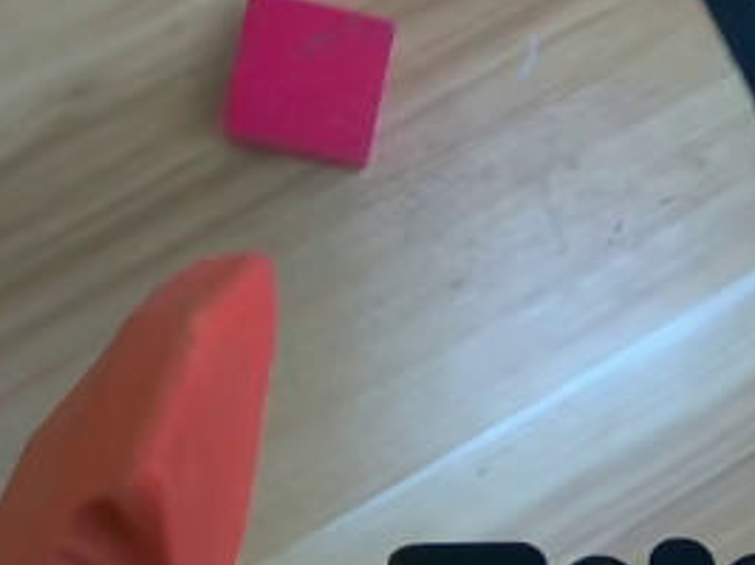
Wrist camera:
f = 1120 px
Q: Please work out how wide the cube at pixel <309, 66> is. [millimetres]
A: 40 mm
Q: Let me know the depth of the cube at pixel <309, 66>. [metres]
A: 0.296 m from the camera.
